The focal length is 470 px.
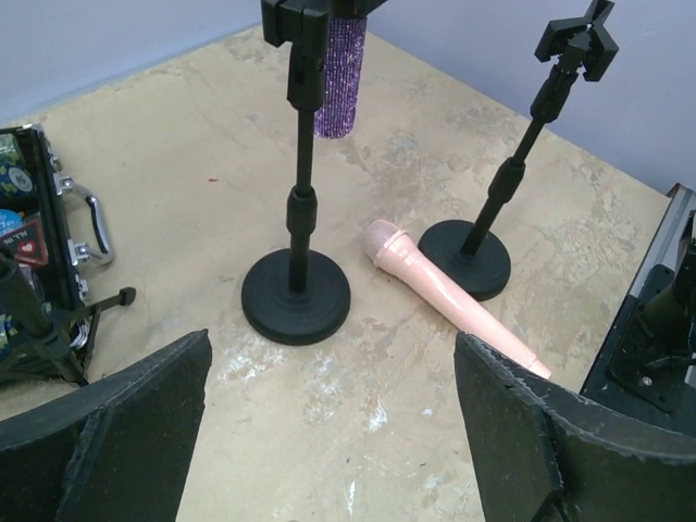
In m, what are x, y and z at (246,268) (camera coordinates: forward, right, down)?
(0.496, -0.107, 0.008)

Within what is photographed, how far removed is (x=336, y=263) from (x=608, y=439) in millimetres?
433

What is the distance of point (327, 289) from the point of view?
475mm

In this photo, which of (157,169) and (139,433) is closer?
(139,433)

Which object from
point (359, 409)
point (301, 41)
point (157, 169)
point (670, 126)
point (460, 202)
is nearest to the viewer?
point (301, 41)

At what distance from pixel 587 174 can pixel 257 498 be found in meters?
0.621

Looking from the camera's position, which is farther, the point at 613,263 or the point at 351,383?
the point at 613,263

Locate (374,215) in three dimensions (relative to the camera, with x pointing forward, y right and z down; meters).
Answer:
(0.570, 0.033, -0.055)

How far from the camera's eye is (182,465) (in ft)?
0.401

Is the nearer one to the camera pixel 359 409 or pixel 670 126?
pixel 359 409

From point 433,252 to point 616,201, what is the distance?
324mm

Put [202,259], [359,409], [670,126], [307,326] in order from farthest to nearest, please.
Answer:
1. [670,126]
2. [202,259]
3. [307,326]
4. [359,409]

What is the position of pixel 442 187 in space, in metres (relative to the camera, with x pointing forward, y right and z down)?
(0.619, 0.125, -0.097)

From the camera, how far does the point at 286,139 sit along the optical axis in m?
0.633

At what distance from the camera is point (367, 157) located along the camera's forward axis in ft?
2.078

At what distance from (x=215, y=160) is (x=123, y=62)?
0.805ft

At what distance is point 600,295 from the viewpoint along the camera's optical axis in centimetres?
54.5

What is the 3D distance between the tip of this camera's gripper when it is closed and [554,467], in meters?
0.083

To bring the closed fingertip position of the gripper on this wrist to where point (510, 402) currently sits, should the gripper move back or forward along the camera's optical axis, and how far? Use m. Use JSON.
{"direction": "back", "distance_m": 0.053}

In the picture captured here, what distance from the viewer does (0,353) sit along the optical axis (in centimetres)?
36.8

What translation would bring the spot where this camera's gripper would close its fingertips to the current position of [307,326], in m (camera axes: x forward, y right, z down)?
(0.300, -0.034, 0.037)

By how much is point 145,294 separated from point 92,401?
1.308ft

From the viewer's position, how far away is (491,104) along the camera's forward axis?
76.3 cm

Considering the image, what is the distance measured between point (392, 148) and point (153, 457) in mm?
593

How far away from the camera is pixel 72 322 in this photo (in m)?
0.348

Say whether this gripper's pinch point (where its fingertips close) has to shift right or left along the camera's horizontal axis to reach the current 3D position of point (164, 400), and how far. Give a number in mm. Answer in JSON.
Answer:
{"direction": "left", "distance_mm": 39}

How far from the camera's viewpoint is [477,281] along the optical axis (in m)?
0.510
